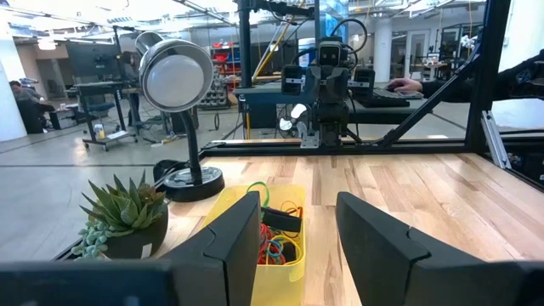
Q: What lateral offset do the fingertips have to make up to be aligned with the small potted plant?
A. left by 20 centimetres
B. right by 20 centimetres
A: A
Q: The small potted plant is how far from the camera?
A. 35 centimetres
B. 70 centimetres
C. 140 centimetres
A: A
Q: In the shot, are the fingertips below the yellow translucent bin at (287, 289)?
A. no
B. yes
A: A
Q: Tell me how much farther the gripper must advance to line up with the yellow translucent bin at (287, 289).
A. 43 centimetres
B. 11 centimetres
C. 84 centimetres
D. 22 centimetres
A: B
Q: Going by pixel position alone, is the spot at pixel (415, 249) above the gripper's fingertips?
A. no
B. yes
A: A
